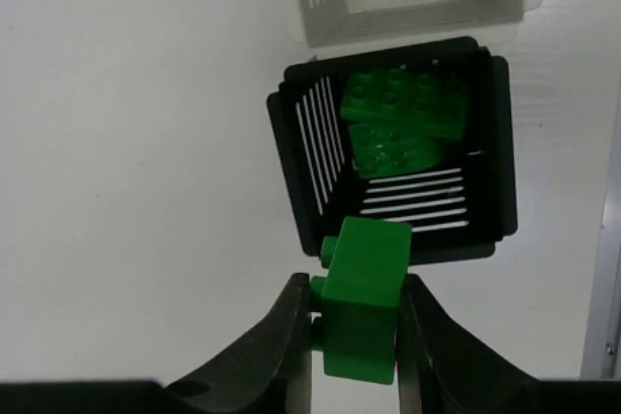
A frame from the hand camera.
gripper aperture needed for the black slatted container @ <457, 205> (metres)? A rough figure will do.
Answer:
~0.09 metres.
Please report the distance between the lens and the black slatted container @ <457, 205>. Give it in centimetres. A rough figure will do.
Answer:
~24 centimetres.
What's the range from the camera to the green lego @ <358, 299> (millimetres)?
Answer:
~128 millimetres.
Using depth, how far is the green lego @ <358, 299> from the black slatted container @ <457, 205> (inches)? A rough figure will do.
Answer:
~5 inches.
